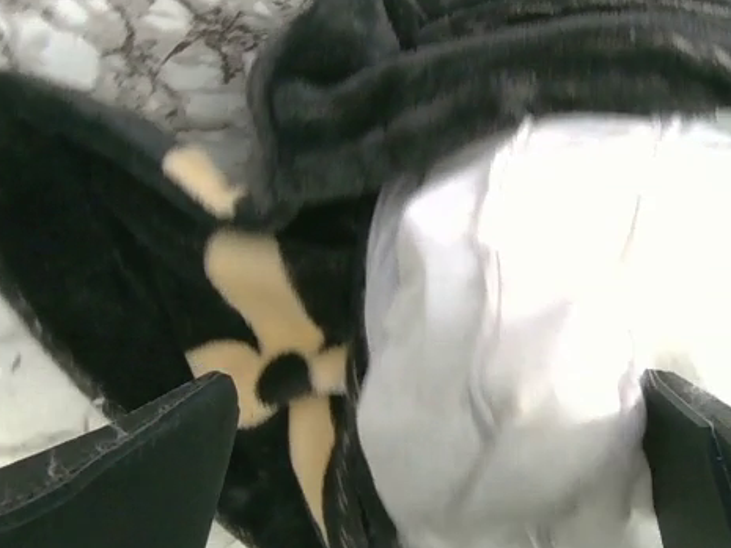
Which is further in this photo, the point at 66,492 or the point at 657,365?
the point at 657,365

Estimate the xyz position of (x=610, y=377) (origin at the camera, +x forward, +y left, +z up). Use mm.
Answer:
(138, -52, -22)

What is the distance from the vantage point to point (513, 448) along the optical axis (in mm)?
143

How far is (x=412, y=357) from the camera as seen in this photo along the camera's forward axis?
0.161 metres

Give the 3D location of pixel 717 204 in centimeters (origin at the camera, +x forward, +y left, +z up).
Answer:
(14.8, -8.2, 1.6)

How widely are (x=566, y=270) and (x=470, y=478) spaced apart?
5.2cm

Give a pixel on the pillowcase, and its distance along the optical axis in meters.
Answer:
[115,230], 0.276 meters

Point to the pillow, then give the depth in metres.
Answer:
(618,292), 0.144 metres

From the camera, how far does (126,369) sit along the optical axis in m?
0.296

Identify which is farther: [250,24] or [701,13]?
[250,24]

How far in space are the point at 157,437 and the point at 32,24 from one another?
0.215m

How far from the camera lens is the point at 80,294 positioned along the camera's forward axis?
28.5 centimetres

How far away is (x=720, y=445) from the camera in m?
0.095

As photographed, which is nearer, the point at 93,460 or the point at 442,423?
the point at 93,460

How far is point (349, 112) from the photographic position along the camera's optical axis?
19.6 cm

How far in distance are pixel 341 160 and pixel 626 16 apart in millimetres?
85

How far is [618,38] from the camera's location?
0.157 meters

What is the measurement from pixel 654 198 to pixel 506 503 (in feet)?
0.253

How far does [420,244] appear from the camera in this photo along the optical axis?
0.162 metres
